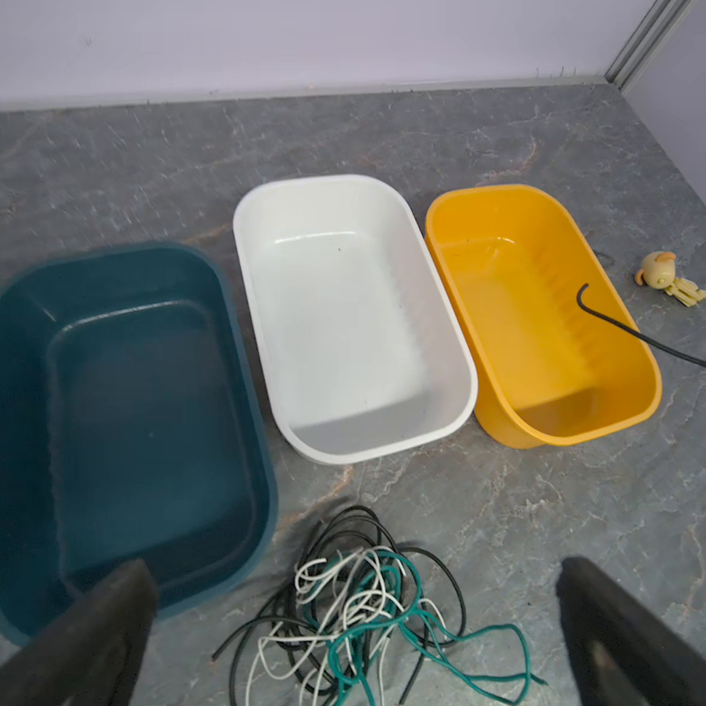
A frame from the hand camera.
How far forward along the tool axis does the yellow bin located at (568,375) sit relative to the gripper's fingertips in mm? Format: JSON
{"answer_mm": 303}
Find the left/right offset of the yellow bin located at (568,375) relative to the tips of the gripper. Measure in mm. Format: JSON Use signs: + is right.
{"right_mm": 231}
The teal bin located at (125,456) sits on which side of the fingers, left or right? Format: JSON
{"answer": "left"}
